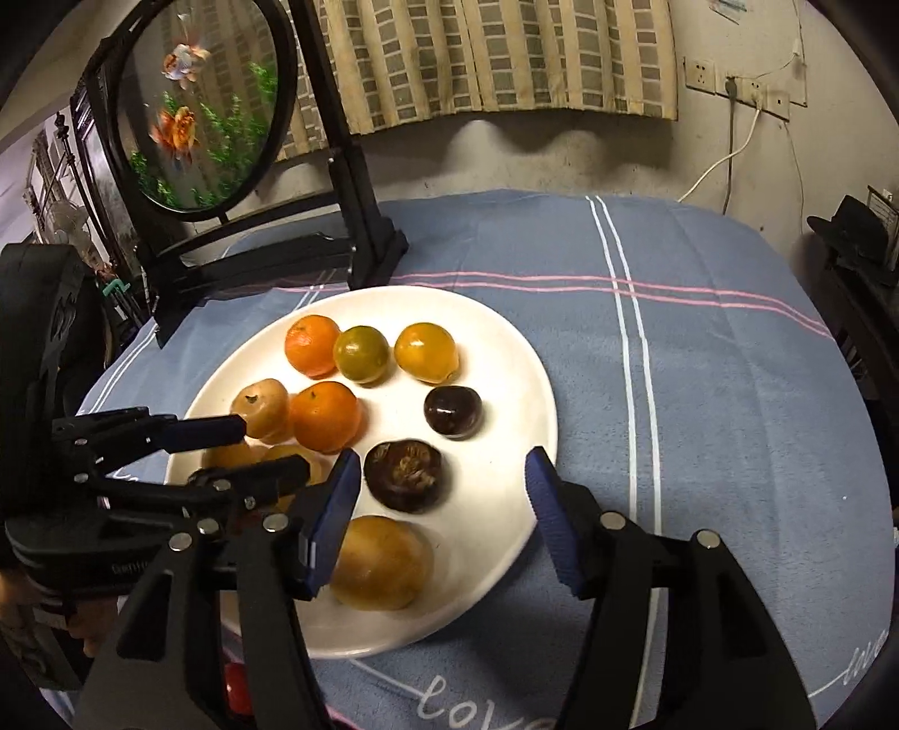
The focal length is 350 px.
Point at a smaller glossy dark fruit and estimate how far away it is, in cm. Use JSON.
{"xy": [454, 409], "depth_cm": 18.2}
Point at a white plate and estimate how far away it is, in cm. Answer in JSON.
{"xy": [482, 525], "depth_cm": 14.9}
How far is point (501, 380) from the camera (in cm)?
19.6
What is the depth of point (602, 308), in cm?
22.8
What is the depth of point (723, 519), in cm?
11.7
